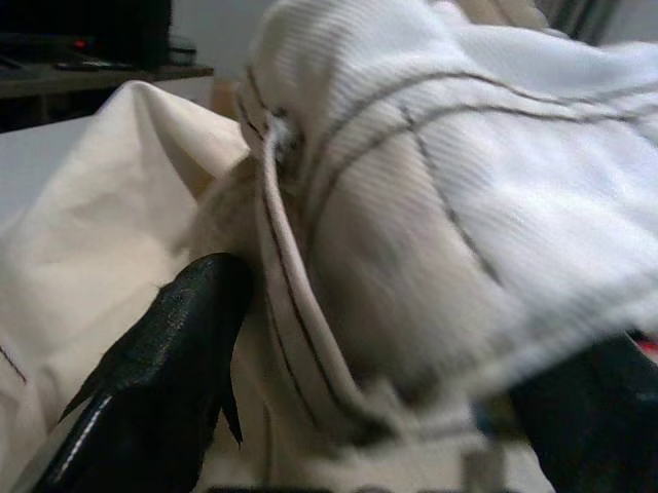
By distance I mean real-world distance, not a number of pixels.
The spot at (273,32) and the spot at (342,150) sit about 3.0 cm from each other.
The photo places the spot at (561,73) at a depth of 8.5 cm.
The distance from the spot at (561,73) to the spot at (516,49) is 1.1 cm.
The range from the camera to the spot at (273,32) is 7.7 cm.
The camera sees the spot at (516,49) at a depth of 8.3 cm.
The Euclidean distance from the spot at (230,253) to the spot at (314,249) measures 4.0 cm.
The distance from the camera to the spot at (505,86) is 7.4 cm.
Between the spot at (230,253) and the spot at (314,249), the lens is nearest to the spot at (314,249).
